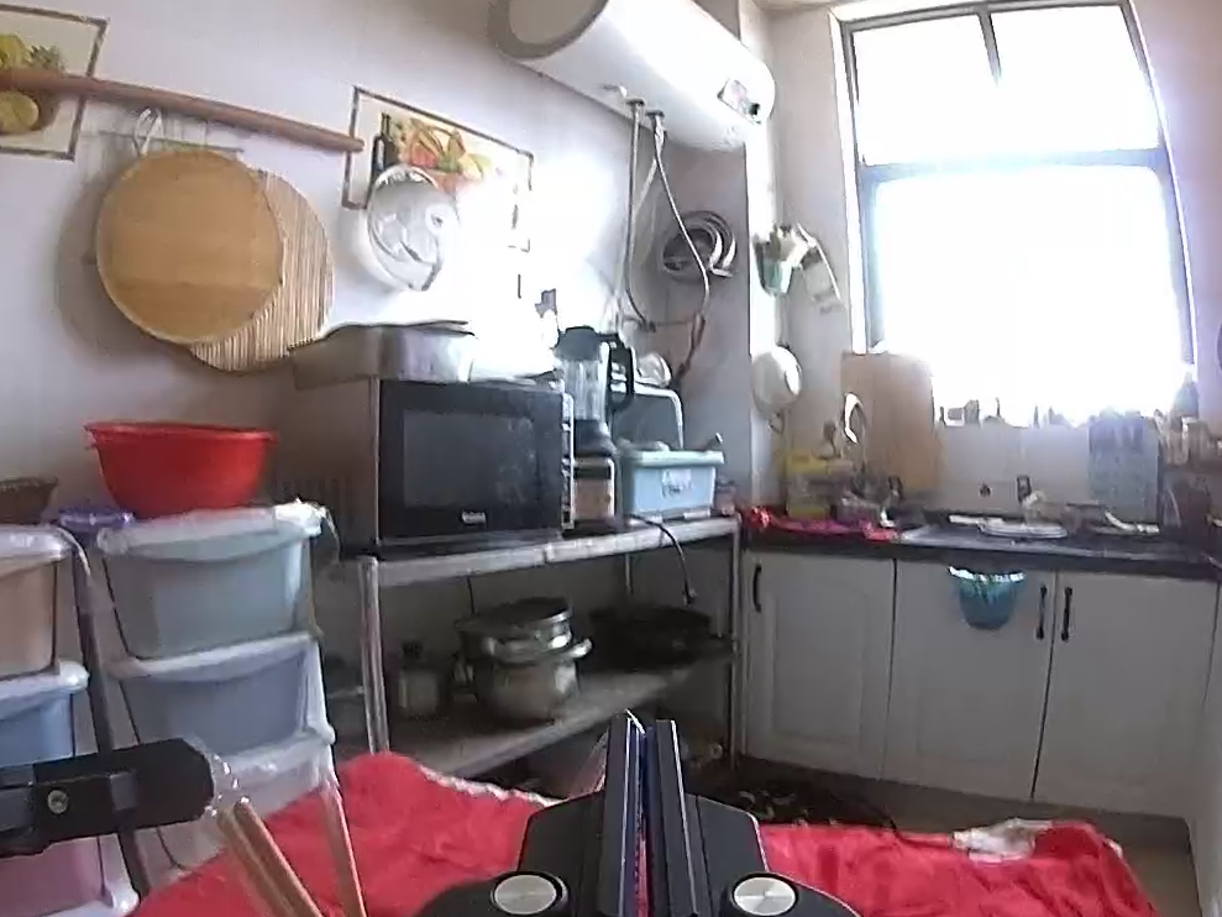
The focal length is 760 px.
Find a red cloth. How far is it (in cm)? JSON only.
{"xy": [402, 834], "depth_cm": 66.0}
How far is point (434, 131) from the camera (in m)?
1.52
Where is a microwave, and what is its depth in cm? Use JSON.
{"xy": [409, 461], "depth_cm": 112.3}
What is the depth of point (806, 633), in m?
1.94
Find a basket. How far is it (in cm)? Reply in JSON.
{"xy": [17, 499], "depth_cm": 70.1}
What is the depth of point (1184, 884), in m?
1.19
